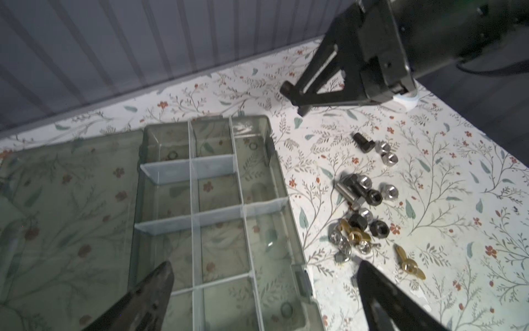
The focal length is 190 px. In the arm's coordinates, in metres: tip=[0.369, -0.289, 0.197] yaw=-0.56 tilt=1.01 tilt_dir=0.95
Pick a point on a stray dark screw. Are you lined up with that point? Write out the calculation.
Stray dark screw: at (364, 143)
Where the gripper would land if lowered straight down: (251, 279)
Gap right in the image ≈ 0.217 m
Gap up in the image ≈ 0.219 m
Image right, in the arm's axes = (cos(yaw), sin(yaw)) = (cos(-0.56), sin(-0.56)) = (0.847, -0.531)
Image up, in the arm's axes = (-sin(yaw), cos(yaw)) = (0.531, 0.847)
Move = gap right × image right + gap up × image up = 0.217 × (0.847, -0.531) + 0.219 × (0.531, 0.847) = (0.300, 0.070) m
New position = tip + move = (0.369, -0.289) + (0.300, 0.070) = (0.669, -0.219) m
Distance to move = √(0.300² + 0.070²) = 0.308 m
Lined up (within 0.02 m)? 0.308 ≥ 0.02, so no
